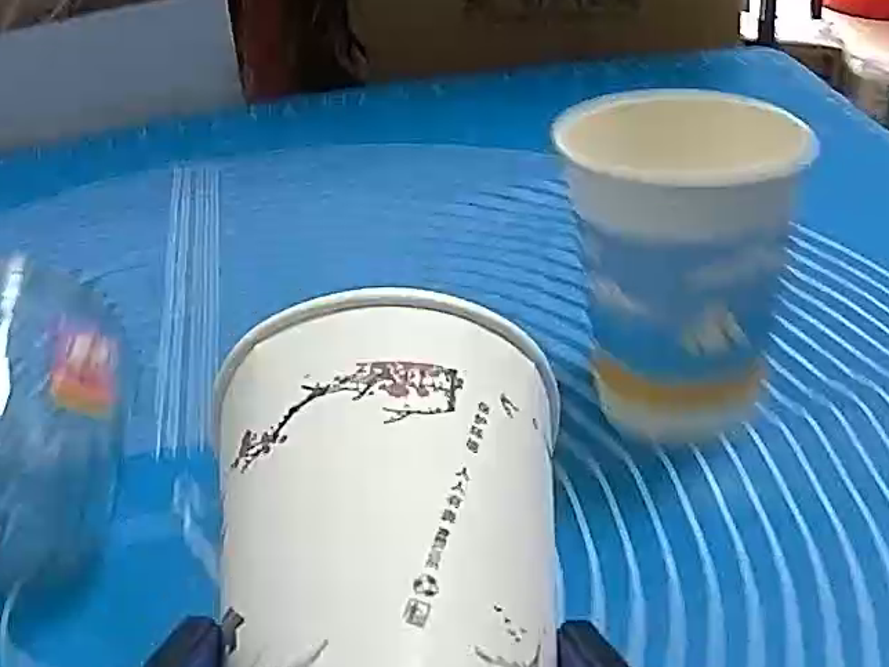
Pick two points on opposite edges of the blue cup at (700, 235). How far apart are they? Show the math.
Actual span: about 9.9 cm
Edges: (676, 90), (732, 428)
Span in pixels = sqrt((732 - 676)^2 + (428 - 90)^2) = 343 px
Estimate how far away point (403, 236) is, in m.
0.402
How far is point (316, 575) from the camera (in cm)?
13.9
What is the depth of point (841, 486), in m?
0.270
